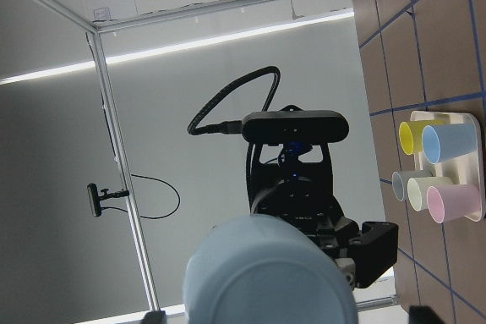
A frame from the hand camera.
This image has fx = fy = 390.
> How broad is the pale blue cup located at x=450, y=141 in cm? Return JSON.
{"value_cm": 6.6}
